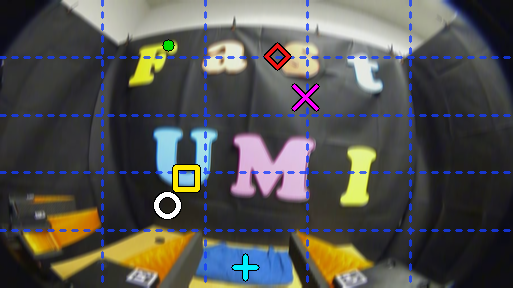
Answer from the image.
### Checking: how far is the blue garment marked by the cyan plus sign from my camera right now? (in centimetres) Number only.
55.6

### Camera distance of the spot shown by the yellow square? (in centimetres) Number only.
78.1

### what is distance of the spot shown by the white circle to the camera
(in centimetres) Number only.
80.4

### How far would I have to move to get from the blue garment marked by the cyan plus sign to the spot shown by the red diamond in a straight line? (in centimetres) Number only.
103.9

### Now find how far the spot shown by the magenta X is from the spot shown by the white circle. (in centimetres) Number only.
89.3

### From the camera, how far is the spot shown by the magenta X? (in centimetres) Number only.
74.8

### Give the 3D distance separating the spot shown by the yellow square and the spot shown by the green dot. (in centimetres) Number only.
82.7

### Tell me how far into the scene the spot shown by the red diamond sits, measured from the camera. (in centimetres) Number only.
76.2

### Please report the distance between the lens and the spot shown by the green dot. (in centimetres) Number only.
77.9

